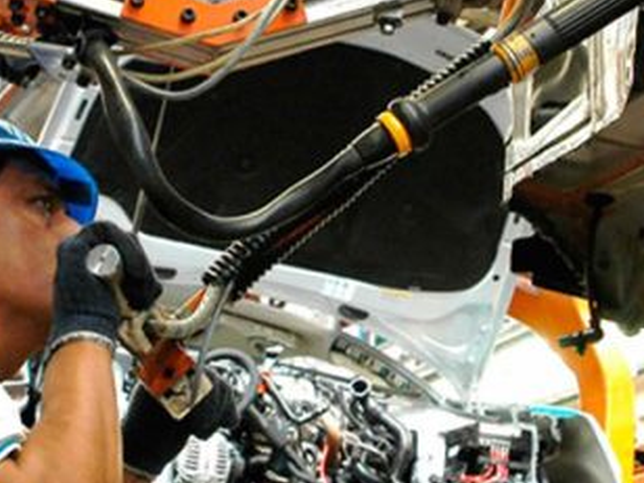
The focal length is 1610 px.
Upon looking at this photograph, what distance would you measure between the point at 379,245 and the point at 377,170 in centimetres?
250

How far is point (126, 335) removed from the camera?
244 cm

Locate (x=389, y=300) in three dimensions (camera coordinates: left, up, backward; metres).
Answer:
(-0.24, -0.20, -5.58)

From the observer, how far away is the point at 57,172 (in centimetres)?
253

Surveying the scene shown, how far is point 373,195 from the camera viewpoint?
478 centimetres

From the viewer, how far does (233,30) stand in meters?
2.64

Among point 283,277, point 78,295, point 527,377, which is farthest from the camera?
point 527,377

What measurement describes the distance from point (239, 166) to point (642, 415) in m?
7.18

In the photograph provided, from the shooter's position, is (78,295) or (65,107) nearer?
(78,295)

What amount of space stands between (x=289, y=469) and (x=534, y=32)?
3.53 metres

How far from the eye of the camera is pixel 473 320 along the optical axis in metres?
5.58

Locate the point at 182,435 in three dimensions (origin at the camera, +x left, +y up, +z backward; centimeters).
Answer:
(23, -32, -267)

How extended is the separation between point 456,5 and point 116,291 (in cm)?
85

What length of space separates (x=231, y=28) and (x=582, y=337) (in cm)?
136

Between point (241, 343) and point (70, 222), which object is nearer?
point (70, 222)

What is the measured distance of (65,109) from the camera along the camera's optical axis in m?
4.69

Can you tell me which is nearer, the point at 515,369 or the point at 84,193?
the point at 84,193

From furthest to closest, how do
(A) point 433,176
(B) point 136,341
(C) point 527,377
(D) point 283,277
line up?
1. (C) point 527,377
2. (D) point 283,277
3. (A) point 433,176
4. (B) point 136,341

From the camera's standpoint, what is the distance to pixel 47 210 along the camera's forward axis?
2489 millimetres

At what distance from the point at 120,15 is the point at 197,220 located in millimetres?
399

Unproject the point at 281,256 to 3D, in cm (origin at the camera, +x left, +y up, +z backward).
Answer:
(7, -2, -266)

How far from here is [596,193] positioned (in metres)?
3.49

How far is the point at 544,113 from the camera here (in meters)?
3.11
